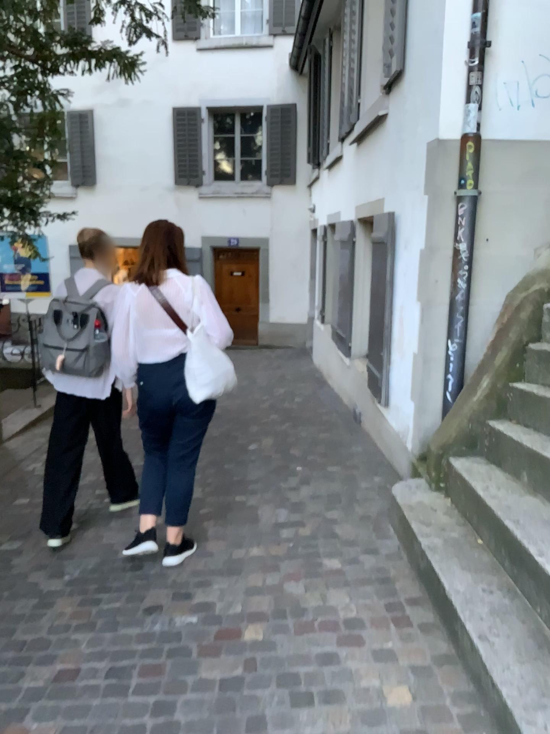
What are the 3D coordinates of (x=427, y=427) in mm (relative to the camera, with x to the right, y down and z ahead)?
(967, 431, 3889)

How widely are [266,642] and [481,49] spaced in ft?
10.4

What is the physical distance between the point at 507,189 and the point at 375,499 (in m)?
2.00

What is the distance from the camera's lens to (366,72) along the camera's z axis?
4.93m

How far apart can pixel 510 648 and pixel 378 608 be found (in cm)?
64

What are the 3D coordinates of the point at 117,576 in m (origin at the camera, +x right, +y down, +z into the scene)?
(-0.75, 1.04, 2.95)

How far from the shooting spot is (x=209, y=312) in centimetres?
283

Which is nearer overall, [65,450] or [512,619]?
[512,619]

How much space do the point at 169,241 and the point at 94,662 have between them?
68.8 inches

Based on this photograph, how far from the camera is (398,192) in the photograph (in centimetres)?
425

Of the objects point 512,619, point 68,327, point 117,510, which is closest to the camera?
point 512,619

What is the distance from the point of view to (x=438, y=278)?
383cm

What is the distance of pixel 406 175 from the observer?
4027 millimetres

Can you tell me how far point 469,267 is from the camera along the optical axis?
139 inches

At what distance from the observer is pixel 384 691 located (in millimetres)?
2088

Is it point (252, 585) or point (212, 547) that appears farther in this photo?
point (212, 547)

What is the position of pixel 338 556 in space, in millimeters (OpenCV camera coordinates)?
(321, 985, 3076)

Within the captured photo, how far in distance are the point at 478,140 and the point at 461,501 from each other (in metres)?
1.97

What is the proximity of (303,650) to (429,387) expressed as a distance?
1.99 meters

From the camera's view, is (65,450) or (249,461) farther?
(249,461)

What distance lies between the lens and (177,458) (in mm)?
3035

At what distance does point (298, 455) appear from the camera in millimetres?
4801

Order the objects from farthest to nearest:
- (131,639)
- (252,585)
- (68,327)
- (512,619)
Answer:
(68,327)
(252,585)
(131,639)
(512,619)
